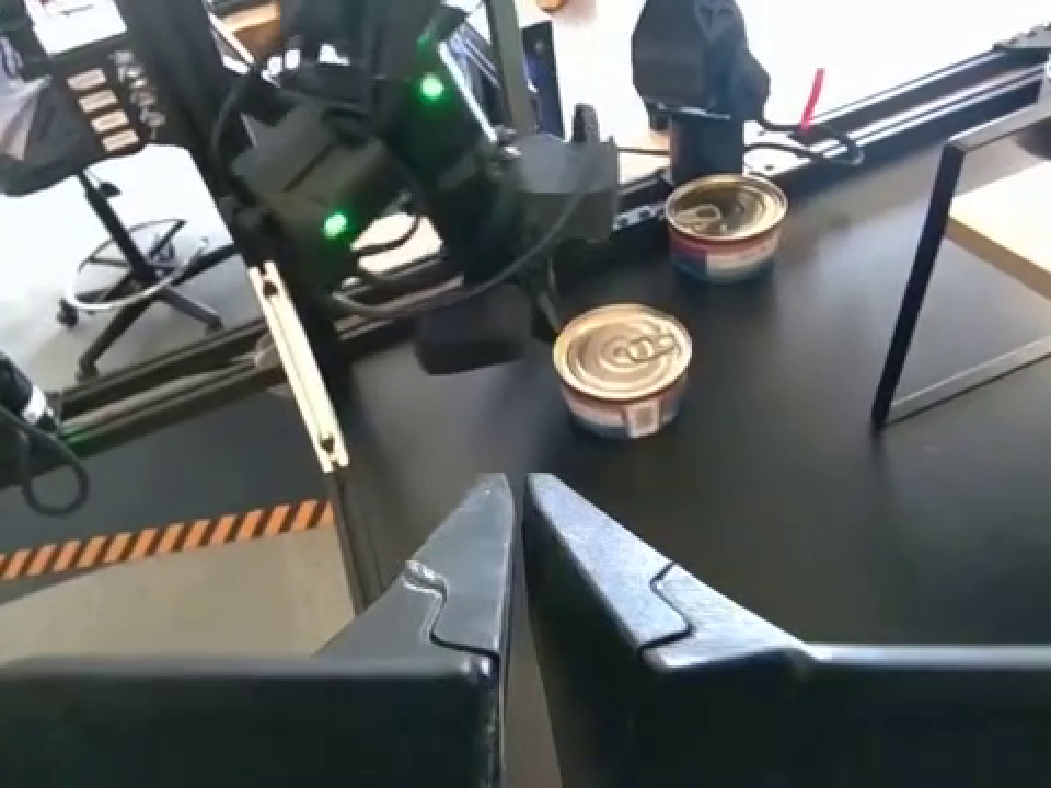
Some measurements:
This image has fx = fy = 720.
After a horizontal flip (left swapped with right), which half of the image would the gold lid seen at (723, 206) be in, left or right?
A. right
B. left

B.

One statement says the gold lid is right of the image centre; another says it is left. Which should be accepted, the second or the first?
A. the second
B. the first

B.

